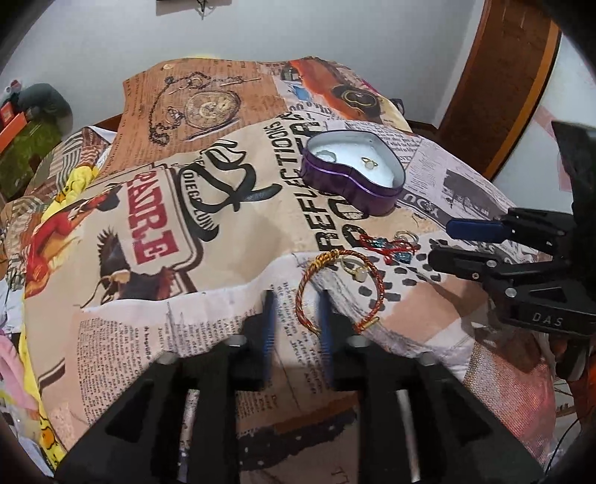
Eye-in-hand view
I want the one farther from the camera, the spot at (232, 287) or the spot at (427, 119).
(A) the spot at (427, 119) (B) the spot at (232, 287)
A
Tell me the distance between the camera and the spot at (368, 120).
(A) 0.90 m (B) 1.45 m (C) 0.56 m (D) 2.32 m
C
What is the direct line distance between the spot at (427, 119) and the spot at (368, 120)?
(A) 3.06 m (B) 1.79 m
B
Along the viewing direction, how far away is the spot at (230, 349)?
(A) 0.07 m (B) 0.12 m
A
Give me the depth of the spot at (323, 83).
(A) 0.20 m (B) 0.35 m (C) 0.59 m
C
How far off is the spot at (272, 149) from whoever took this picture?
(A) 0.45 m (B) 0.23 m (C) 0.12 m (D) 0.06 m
B
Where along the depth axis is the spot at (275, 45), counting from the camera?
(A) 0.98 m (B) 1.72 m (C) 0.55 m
A
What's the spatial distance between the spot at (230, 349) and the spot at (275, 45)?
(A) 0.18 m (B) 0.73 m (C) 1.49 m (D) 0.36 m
C
